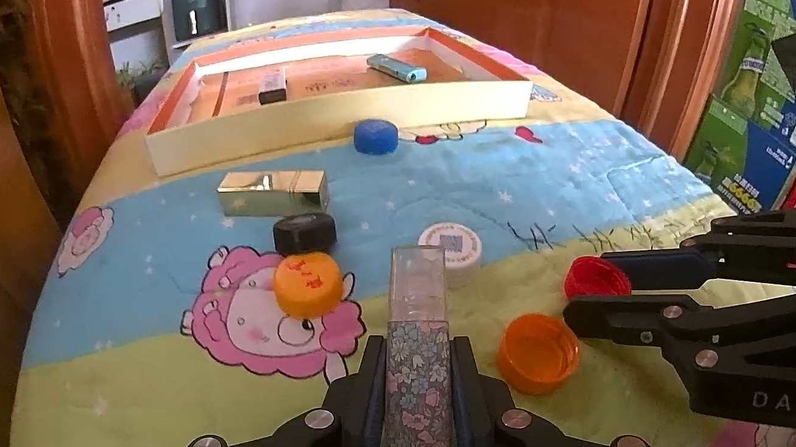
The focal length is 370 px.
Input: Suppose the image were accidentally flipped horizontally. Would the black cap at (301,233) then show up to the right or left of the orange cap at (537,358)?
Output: right
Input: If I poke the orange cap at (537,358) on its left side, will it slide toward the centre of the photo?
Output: no
